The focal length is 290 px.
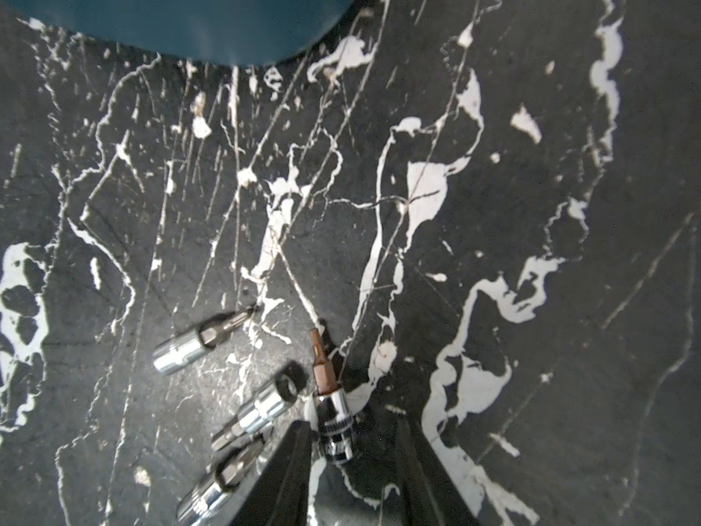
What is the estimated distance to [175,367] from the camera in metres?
0.10

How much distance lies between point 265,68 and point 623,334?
0.463 ft

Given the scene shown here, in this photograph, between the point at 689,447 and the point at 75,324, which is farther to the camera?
the point at 75,324

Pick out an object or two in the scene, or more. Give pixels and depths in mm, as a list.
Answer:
- desktop (538, 182): 91 mm
- storage box (164, 27): 79 mm

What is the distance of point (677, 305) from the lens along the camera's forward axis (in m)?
0.09

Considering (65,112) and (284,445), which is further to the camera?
(65,112)

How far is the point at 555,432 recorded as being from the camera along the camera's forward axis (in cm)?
9.3

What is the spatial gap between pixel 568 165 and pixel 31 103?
0.19 meters

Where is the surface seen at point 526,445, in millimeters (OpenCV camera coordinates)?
(57, 55, 94)

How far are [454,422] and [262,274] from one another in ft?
0.26

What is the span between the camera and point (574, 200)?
90 mm

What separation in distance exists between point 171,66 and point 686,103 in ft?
0.54

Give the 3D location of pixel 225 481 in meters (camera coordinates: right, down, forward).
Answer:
(-0.042, 0.069, 0.099)

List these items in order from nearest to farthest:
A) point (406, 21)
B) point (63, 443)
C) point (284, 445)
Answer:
point (284, 445) < point (406, 21) < point (63, 443)

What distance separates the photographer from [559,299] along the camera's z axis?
9.2cm

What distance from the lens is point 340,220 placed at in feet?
0.33

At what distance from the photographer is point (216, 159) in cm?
10.5

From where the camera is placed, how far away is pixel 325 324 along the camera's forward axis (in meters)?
0.10
